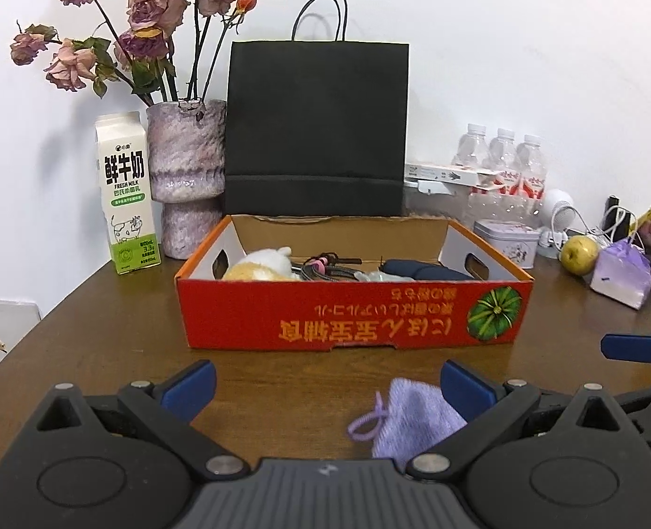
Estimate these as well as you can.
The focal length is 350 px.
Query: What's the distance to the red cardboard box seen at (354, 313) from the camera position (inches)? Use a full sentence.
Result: The red cardboard box seen at (354, 313) lies at roughly 11.5 inches from the camera.
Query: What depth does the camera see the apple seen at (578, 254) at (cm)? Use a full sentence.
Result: The distance from the camera to the apple seen at (578, 254) is 47.4 centimeters.
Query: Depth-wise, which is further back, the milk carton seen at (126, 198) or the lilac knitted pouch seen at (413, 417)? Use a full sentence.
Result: From the camera's viewpoint, the farther of the milk carton seen at (126, 198) and the lilac knitted pouch seen at (413, 417) is the milk carton.
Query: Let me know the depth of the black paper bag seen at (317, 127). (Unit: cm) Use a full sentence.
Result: From the viewpoint of this photo, the black paper bag seen at (317, 127) is 46.1 centimeters away.
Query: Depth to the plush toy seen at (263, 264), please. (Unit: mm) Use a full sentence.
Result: Seen from the camera, the plush toy seen at (263, 264) lies at a depth of 351 millimeters.
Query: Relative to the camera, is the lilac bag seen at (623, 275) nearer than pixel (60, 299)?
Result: Yes.
